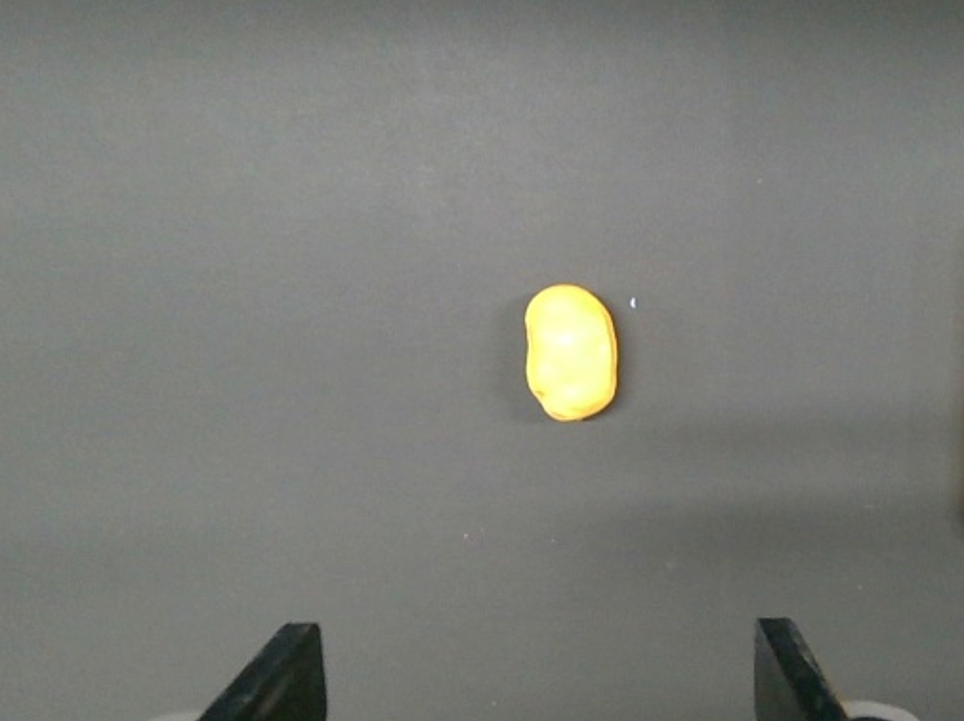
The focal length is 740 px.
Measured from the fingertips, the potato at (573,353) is 343 mm away.
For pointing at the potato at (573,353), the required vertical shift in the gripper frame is up.
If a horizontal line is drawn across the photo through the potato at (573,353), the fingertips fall below it.
